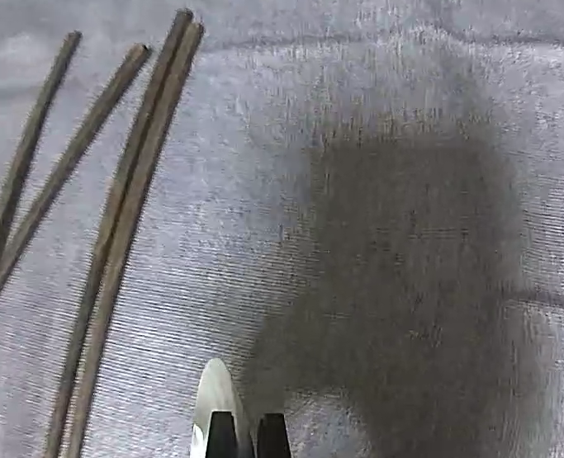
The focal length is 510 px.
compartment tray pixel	Not in frame
grey cloth in view	True
